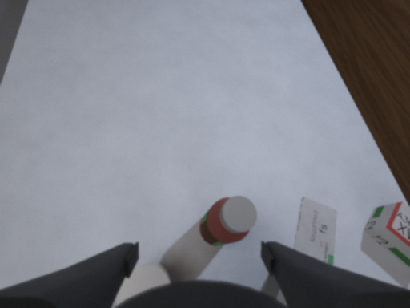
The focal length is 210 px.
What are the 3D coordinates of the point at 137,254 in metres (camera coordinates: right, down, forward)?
(-0.033, 0.049, 0.102)

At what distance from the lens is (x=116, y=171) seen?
0.932ft

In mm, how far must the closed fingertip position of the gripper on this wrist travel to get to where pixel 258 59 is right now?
412

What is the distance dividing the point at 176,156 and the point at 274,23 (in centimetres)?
40.3

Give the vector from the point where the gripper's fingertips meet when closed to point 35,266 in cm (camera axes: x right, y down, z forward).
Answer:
(-17.9, 7.3, 12.1)

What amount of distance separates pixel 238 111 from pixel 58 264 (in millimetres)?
316

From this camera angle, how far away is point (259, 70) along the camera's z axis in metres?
0.410

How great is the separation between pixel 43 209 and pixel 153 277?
165 millimetres

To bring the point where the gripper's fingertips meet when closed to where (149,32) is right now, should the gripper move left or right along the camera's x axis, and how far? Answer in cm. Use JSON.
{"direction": "left", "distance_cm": 10.5}

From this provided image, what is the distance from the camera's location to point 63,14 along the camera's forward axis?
395 mm

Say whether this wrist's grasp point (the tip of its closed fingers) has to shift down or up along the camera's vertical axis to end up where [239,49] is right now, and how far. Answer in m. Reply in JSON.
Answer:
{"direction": "up", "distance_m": 0.257}

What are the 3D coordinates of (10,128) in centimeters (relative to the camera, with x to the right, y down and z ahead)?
(-26.3, -3.4, 28.7)

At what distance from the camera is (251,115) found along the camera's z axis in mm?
360

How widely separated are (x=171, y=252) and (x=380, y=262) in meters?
0.281

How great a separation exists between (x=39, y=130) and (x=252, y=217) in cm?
30.3

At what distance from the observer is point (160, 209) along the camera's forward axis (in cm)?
27.2

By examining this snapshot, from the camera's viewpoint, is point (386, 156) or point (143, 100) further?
point (386, 156)

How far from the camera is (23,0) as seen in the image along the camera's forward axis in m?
1.535

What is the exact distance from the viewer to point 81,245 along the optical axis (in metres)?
0.242

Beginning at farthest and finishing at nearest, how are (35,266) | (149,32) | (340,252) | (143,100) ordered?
(149,32) > (143,100) > (340,252) > (35,266)

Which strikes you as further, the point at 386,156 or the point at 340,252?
the point at 386,156

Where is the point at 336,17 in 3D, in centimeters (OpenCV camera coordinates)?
(41.6, -43.4, 67.4)

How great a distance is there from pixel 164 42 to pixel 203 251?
370 mm

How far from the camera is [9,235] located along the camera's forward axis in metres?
0.235

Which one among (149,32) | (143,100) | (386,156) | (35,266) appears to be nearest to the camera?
(35,266)

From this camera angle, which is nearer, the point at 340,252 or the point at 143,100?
the point at 340,252

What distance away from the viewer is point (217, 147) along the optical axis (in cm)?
32.4
